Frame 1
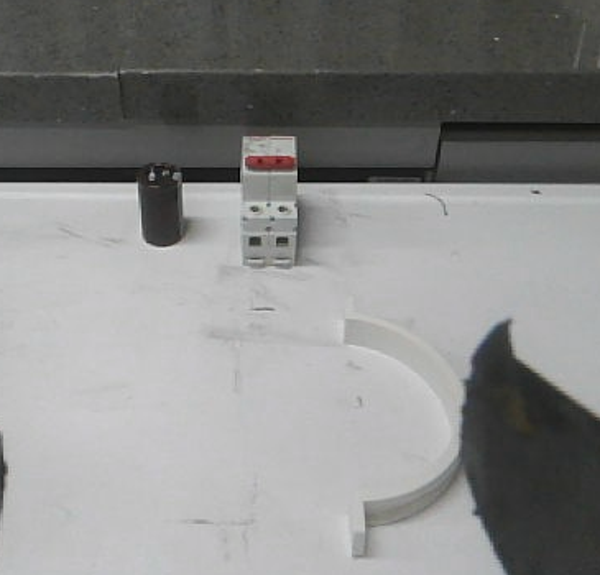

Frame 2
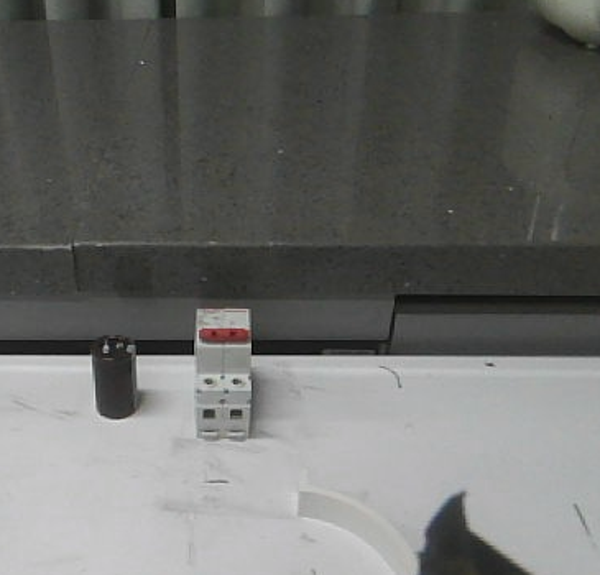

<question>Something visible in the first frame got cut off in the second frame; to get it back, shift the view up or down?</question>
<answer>Down.</answer>
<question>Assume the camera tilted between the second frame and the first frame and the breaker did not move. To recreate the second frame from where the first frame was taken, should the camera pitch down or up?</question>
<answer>Up.</answer>
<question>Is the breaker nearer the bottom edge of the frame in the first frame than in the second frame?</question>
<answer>No.</answer>
